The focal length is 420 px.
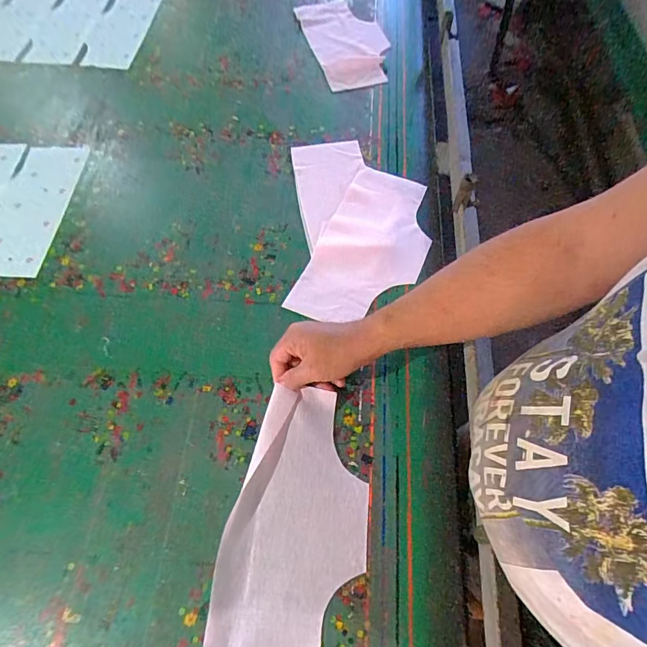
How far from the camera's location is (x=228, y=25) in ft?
3.331

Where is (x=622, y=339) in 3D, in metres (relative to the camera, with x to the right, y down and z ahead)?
(0.204, 0.012, 0.269)

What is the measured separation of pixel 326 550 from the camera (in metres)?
0.450

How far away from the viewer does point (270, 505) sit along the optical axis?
0.473 meters

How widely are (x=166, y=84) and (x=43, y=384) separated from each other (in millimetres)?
678

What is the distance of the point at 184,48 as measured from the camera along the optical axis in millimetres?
993

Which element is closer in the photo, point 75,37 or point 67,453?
point 67,453

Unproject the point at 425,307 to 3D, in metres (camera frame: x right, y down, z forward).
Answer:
(0.114, -0.015, 0.460)

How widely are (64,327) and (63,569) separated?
32.0 cm

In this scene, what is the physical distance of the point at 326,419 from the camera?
1.701 feet

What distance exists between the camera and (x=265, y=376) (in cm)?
56.9

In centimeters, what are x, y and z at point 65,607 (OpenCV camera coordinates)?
(-27.4, 30.6, 44.0)

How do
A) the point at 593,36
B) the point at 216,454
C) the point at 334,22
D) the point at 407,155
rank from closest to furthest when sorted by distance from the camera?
the point at 216,454
the point at 407,155
the point at 334,22
the point at 593,36

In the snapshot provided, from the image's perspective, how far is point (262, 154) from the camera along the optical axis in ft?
2.599

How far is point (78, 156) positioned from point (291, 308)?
50.0cm

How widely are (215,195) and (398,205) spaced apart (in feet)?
0.997

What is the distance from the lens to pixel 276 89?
36.13 inches

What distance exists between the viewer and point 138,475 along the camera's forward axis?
508 millimetres

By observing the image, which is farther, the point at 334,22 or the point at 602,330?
the point at 334,22

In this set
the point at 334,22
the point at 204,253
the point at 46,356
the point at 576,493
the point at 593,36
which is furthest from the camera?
the point at 593,36

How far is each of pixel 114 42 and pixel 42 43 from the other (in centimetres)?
13.7

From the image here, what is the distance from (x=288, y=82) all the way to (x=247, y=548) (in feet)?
2.882

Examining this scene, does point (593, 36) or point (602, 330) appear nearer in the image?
point (602, 330)
